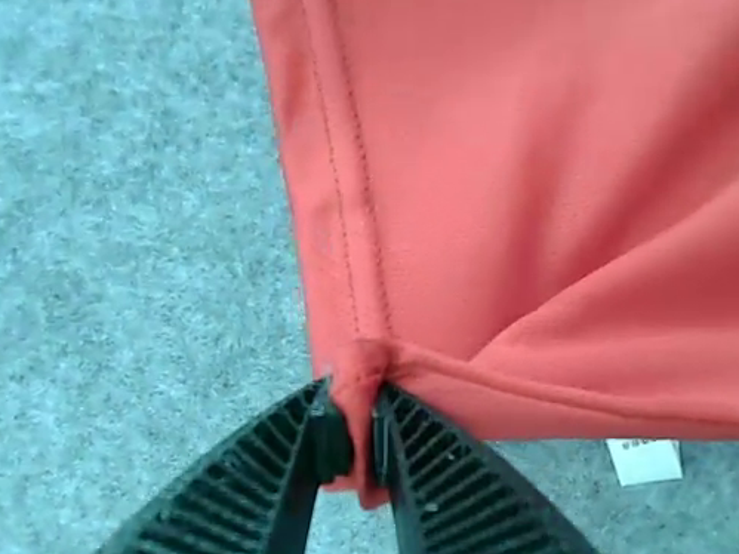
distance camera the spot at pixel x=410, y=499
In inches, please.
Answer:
That's 3.7 in.
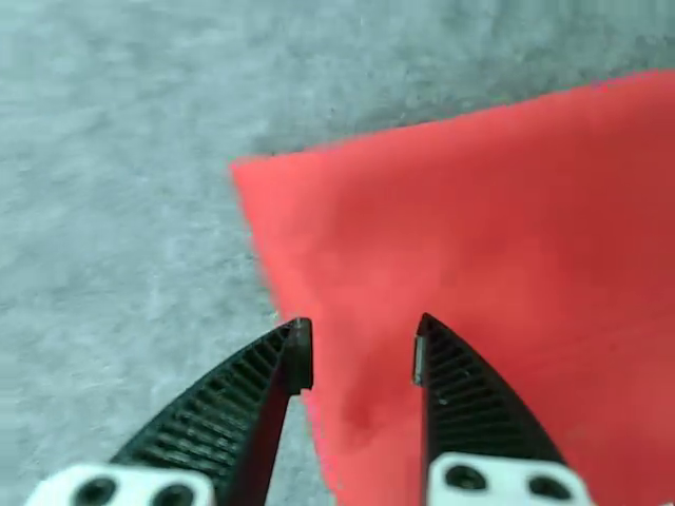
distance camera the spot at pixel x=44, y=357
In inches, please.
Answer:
That's 6.9 in.
